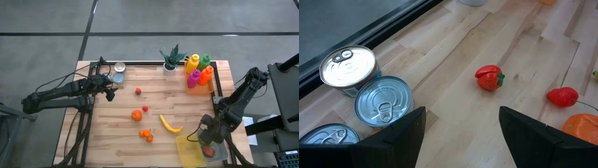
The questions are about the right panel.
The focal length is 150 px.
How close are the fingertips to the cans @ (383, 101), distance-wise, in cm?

16.5

